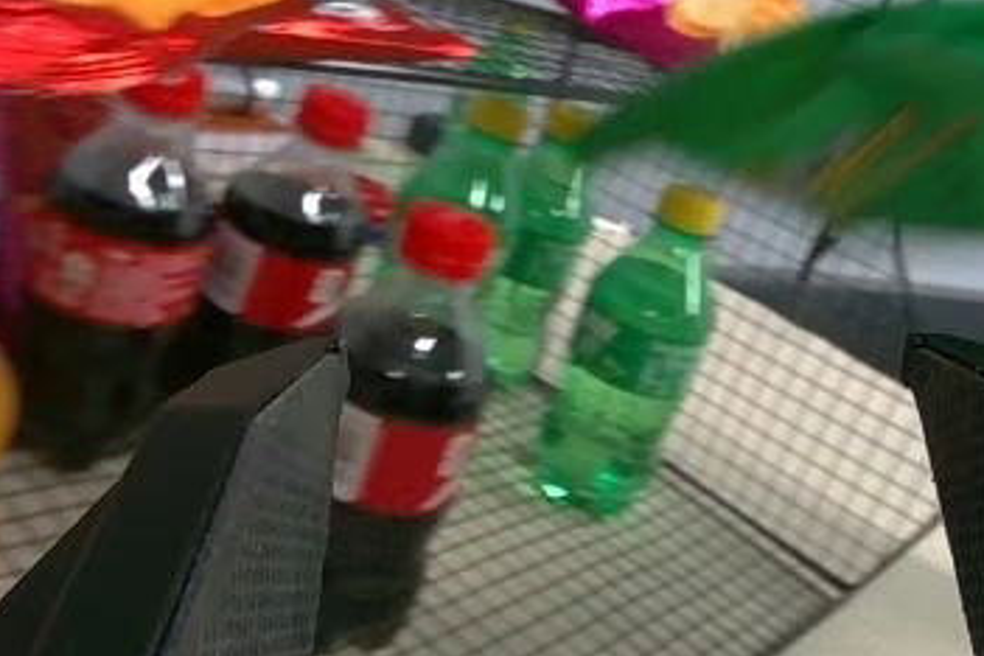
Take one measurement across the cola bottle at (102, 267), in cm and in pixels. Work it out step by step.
Physical span ≈ 5.6 cm
Edges: (31, 260), (204, 277)
Span in pixels = √((204 - 31)² + (277 - 260)²) = 174 px
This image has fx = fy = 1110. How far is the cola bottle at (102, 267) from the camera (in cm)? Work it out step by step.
Depth = focal length · physical span / span in pixels = 1110 · 5.6 / 174 = 35.7 cm
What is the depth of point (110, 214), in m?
0.360
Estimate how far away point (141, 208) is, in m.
0.365
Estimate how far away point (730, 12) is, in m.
0.427
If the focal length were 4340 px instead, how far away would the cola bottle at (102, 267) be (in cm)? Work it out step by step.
Depth = focal length · physical span / span in pixels = 4340 · 5.6 / 174 = 139.7 cm
